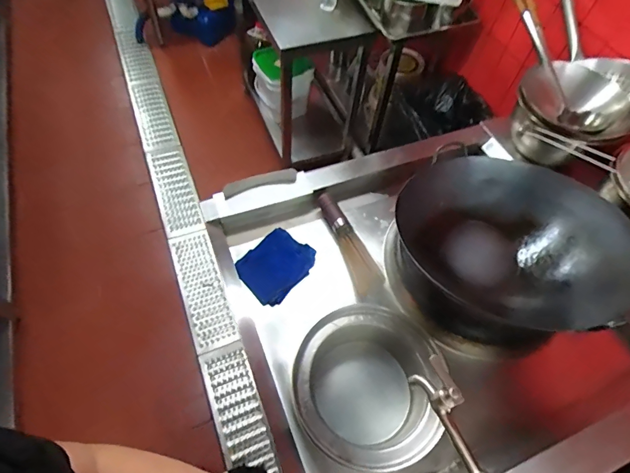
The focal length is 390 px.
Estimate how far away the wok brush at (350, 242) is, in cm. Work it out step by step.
Edges: (327, 193), (372, 302)
Physical size across the view ~ 30.1 cm
Apparent size = sqrt((372 - 327)**2 + (302 - 193)**2) = 118 px
Distance = focal length * physical size / apparent size = 390 * 30.1 / 118 = 99.5 cm
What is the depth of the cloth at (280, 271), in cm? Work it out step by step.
Edges: (254, 296), (312, 247)
Physical size across the view ~ 18.7 cm
Apparent size = sqrt((312 - 254)**2 + (296 - 247)**2) = 76 px
Distance = focal length * physical size / apparent size = 390 * 18.7 / 76 = 96.0 cm
